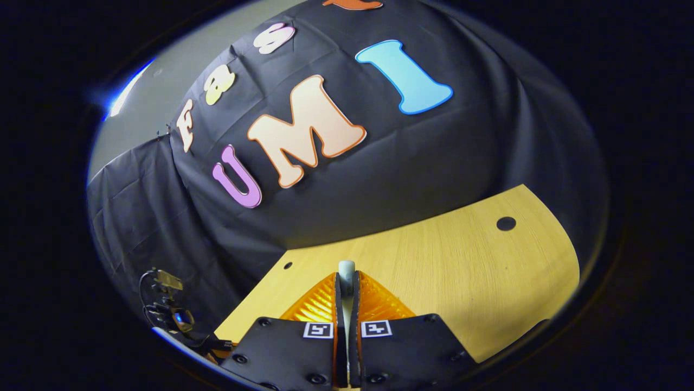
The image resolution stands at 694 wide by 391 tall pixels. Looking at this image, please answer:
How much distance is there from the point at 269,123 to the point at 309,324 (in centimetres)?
64.5

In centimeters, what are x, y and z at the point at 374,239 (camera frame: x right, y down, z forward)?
(9.2, 14.7, 57.0)

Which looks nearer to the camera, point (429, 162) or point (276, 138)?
point (429, 162)

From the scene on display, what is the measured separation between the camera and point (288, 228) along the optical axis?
0.72 m

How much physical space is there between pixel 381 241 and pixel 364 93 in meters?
0.51

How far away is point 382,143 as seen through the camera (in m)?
0.46

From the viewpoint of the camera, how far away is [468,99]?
0.30 metres

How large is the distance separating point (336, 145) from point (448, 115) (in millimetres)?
338

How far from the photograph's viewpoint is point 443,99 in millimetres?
334

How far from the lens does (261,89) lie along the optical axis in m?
0.47

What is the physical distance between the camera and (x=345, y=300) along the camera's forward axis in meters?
0.11

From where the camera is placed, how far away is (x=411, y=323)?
0.186ft

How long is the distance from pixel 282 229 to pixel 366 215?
1.298ft

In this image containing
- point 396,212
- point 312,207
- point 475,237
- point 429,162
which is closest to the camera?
point 475,237

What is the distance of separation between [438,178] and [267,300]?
76.4 cm

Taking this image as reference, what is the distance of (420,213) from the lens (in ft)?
1.67

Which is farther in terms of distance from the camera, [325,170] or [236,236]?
[236,236]

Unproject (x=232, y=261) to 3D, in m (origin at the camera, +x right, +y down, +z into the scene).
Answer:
(-0.765, 0.463, 0.923)

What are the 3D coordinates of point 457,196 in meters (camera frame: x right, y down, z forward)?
(0.327, -0.012, 0.443)

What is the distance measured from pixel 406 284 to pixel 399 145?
1.297 ft

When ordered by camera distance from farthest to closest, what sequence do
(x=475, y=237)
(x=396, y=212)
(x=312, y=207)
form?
1. (x=312, y=207)
2. (x=396, y=212)
3. (x=475, y=237)

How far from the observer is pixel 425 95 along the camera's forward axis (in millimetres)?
348

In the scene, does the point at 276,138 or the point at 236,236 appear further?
the point at 236,236
